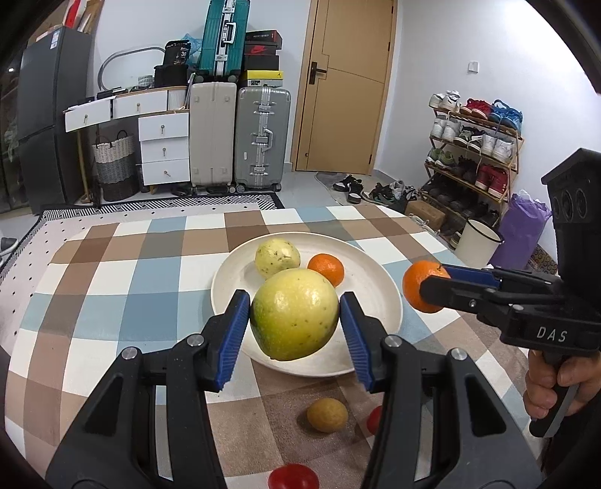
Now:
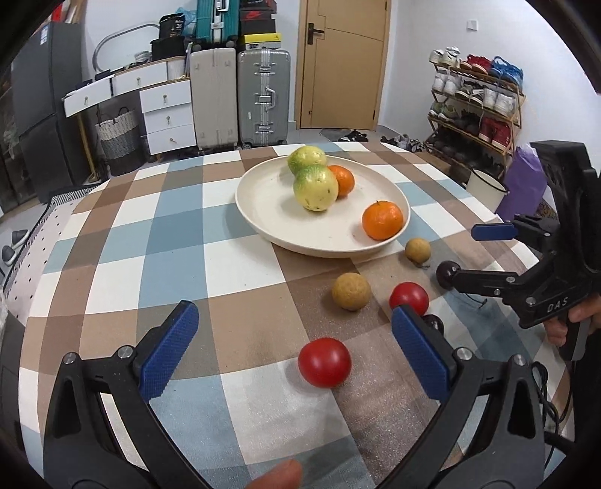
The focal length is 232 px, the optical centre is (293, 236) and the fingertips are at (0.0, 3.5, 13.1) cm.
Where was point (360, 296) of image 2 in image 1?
[336, 425]
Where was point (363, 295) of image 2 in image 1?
[339, 425]
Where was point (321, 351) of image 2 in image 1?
[290, 479]
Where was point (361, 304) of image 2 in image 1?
[337, 430]
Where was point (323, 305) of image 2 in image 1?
[299, 423]
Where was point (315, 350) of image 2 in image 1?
[284, 478]
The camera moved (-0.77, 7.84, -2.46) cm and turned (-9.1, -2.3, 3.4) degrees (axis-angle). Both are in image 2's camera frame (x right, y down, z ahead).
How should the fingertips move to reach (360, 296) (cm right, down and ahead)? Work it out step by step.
In image 1: (336, 425)
Lens distortion: too large to triangulate
Depth by eye ≈ 18.9 cm
Right of the camera ≈ 5.8 cm
Down from the camera ≈ 5.2 cm
Offset = (right, down, depth) - fingertips = (5.8, 5.2, 18.9) - (0.0, 3.5, 13.1) = (5.8, 1.7, 5.8) cm
If I closed now, would that point be between the fingertips? no
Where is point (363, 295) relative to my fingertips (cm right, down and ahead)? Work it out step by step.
In image 1: (339, 425)
Lens distortion: too large to triangulate
Depth by eye ≈ 19.0 cm
Right of the camera ≈ 6.0 cm
Down from the camera ≈ 5.2 cm
Offset = (right, down, depth) - fingertips = (6.0, 5.2, 19.0) - (0.0, 3.5, 13.1) = (6.0, 1.7, 5.9) cm
If I closed now, would that point be between the fingertips? no
